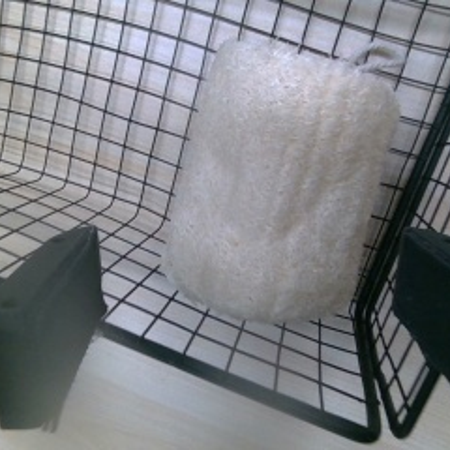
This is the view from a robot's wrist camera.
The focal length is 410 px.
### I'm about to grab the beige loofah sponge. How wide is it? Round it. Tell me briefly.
Side to side, the width of the beige loofah sponge is about 6 cm.

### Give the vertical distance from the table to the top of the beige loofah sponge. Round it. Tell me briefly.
The top of the beige loofah sponge is 7 cm above the table.

